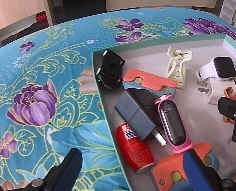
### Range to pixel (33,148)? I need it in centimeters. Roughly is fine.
Approximately 17 centimeters.

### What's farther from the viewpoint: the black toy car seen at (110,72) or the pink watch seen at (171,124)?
The black toy car.

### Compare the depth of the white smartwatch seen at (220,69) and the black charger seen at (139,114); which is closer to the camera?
The black charger.

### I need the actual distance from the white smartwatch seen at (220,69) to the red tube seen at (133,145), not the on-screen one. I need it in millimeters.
Approximately 150 millimeters.

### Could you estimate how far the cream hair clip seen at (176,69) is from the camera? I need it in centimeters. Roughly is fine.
Approximately 21 centimeters.

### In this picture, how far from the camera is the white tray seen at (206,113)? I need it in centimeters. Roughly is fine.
Approximately 19 centimeters.

